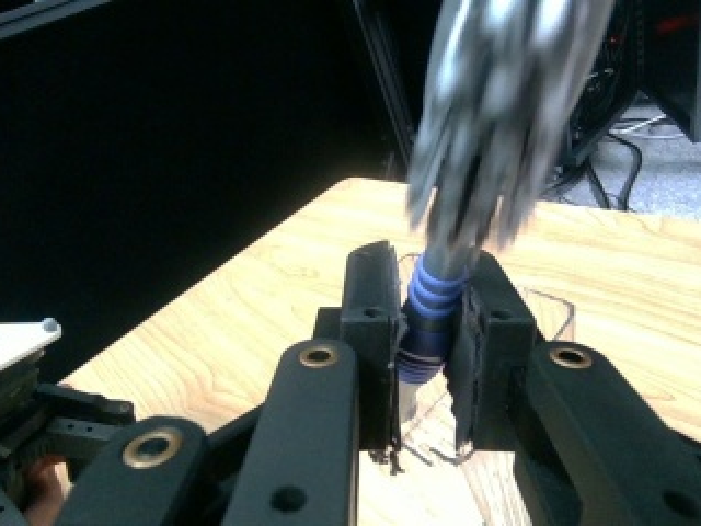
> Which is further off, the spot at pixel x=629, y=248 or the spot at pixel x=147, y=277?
the spot at pixel x=147, y=277
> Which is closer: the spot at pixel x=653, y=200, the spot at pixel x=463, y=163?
the spot at pixel x=463, y=163
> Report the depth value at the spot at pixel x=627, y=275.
37.2 centimeters
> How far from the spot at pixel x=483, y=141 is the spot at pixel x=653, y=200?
162.4 centimeters
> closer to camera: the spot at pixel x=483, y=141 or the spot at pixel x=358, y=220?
the spot at pixel x=483, y=141
